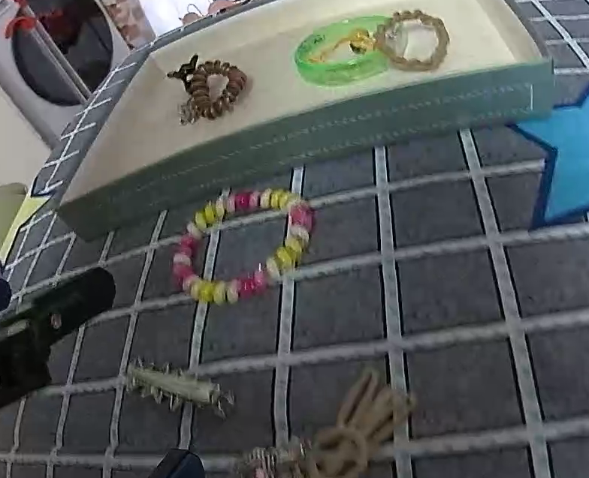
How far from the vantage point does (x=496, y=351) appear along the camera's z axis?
141mm

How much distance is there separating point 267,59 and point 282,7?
0.214 ft

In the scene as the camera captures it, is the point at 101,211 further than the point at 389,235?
Yes

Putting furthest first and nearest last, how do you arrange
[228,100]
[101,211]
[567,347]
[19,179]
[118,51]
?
[118,51] → [19,179] → [228,100] → [101,211] → [567,347]

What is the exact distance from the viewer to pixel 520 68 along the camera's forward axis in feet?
0.60

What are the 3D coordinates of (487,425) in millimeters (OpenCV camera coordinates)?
(59, 58, 127)

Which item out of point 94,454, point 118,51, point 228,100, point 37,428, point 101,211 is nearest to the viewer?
point 94,454

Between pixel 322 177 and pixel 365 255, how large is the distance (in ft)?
0.19

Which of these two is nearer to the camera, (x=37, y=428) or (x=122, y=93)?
(x=37, y=428)

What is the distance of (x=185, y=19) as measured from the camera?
169.3cm

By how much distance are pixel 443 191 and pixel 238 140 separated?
10.2cm

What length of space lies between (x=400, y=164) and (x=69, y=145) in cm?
35.1

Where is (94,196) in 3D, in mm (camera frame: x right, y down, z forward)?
(-120, -29, 257)

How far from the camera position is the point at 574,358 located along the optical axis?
0.419ft

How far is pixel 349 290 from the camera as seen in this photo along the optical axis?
181 millimetres

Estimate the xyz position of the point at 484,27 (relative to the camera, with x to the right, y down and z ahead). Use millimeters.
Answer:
(120, -152, 277)

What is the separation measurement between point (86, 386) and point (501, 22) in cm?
32.0

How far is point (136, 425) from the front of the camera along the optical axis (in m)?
0.18

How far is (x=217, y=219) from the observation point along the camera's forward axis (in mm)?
240

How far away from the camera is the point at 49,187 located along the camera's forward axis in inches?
15.17

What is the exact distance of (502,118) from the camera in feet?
0.68

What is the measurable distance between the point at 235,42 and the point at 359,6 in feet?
0.36

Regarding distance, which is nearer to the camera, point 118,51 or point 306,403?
point 306,403
